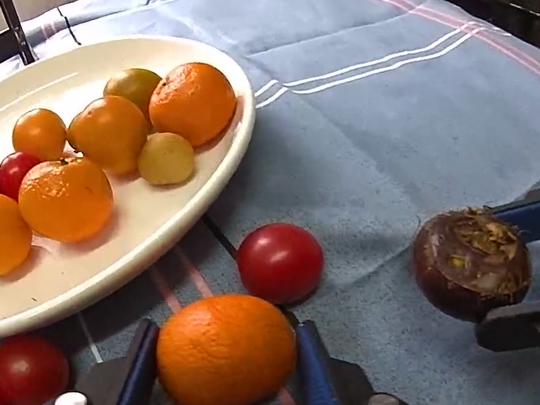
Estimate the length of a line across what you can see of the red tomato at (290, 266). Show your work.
Physical size: about 3.2 cm
Endpoints: (239, 245), (320, 279)
Size in the image = sqrt((320 - 239)^2 + (279 - 245)^2) = 88 px
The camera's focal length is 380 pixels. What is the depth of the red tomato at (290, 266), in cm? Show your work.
Depth = focal length * physical size / size in the image = 380 * 3.2 / 88 = 13.8 cm
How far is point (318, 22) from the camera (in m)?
0.325
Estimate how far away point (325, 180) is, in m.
0.186
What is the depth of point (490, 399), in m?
0.106
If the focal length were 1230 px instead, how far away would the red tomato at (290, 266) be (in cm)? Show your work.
Depth = focal length * physical size / size in the image = 1230 * 3.2 / 88 = 44.7 cm
